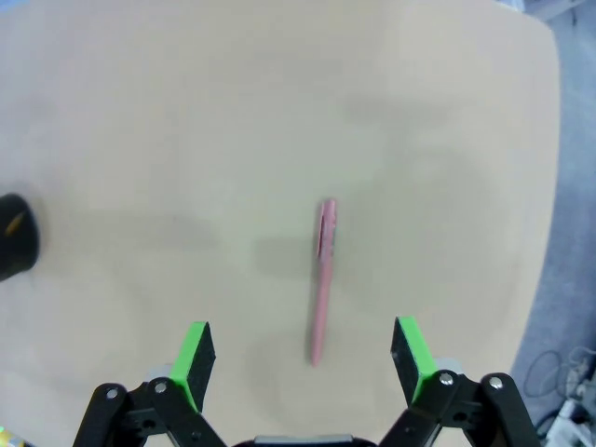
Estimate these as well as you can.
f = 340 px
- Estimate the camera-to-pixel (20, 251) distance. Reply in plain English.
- I'd say 9.3 inches.
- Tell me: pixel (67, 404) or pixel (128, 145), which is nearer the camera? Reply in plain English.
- Pixel (128, 145) is in front.
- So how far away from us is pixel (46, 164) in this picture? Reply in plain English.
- I'd estimate 9.8 inches.
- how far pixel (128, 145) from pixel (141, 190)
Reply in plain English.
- Around 1.5 inches, point to point.
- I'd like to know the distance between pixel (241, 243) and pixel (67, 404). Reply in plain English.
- My estimate is 12.3 inches.
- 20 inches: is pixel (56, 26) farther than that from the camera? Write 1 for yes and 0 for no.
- 0
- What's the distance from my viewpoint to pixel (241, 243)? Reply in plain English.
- Roughly 10.3 inches from the viewpoint.
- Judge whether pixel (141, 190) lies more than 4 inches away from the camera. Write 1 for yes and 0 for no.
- 1
